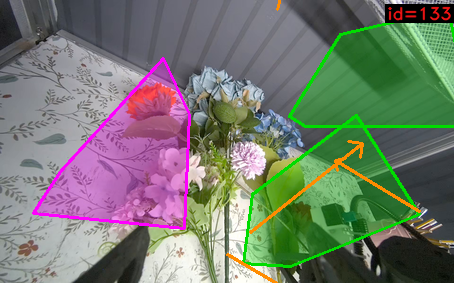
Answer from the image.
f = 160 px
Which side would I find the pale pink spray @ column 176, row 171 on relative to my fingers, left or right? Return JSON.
{"answer": "left"}
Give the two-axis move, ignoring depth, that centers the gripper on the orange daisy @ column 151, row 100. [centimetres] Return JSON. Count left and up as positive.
{"left_cm": 13.5, "up_cm": 2.1}
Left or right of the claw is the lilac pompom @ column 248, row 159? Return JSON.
{"answer": "right"}
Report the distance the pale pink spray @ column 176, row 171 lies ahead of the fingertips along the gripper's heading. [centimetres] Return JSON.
{"answer_cm": 9.8}
